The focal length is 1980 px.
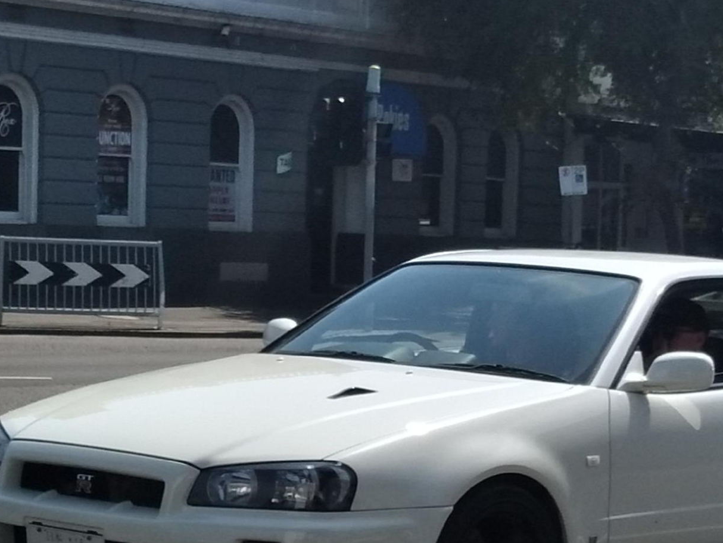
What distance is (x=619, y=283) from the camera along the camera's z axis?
7.29 m

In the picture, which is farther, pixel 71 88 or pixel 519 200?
pixel 519 200

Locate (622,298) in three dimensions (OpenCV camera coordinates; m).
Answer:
(0.95, 0.10, 7.18)

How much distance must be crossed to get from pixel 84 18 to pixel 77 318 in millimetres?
7072

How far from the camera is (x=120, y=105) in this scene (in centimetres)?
3239

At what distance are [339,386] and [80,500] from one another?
95 centimetres

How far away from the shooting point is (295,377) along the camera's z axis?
267 inches

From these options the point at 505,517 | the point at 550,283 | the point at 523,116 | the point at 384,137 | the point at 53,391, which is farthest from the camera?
the point at 523,116

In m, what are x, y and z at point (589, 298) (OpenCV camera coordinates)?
(0.84, 0.10, 7.21)

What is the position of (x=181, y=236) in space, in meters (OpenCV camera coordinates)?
(-2.94, -0.56, 32.82)

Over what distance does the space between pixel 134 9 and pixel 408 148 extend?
21.6 ft

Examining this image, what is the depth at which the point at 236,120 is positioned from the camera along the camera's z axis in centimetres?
3417

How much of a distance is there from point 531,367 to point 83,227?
25.1 metres

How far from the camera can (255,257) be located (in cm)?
3393

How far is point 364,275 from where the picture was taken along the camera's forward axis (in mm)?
31605

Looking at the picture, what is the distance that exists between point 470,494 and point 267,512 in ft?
2.18

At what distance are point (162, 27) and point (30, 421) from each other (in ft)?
86.9

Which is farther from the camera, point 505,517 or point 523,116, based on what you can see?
point 523,116

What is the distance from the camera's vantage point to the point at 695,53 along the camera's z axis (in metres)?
33.1

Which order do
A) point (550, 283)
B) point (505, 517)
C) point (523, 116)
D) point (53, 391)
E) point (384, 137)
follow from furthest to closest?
point (523, 116), point (384, 137), point (53, 391), point (550, 283), point (505, 517)

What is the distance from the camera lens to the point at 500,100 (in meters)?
35.9

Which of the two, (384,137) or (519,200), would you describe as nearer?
(384,137)

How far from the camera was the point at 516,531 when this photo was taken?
627cm
